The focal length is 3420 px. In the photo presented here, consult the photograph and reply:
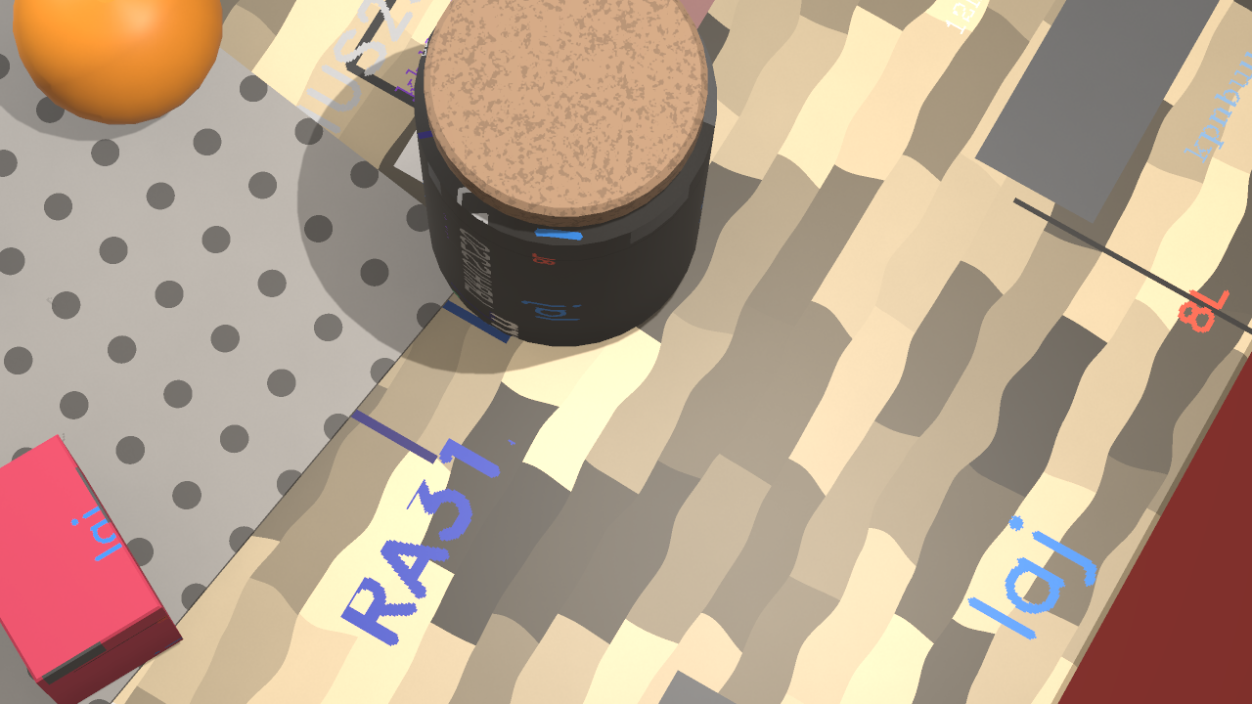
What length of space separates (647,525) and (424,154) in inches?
6.70

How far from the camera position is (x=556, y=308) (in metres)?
1.061

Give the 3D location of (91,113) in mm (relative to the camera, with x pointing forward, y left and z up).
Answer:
(1095, 171, 76)

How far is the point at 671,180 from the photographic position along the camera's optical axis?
986mm

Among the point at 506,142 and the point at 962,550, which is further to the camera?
the point at 962,550

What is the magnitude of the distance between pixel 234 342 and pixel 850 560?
0.212 metres

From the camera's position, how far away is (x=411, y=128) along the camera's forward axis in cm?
113.4

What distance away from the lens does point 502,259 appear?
1.020 metres

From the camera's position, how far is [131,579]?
102.9 cm

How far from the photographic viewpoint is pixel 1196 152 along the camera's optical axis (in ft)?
3.734

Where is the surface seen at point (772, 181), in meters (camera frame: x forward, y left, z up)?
(1.133, -0.048, 0.057)

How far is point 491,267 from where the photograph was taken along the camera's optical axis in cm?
103.6

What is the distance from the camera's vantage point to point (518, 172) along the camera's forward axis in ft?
3.194

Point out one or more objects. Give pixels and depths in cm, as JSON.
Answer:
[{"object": "jar", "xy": [564, 159], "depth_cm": 97.5}]

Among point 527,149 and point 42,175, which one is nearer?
point 527,149

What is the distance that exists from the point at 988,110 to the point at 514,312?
182mm

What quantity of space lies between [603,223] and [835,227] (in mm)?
161

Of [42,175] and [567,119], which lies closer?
[567,119]
